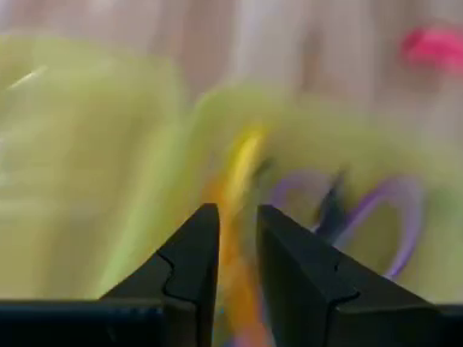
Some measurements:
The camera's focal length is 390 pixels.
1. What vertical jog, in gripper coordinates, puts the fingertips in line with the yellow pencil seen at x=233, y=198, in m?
0.040 m down.
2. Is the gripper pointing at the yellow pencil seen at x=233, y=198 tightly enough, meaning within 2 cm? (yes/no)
No.
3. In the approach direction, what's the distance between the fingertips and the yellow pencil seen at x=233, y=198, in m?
Roughly 0.100 m.
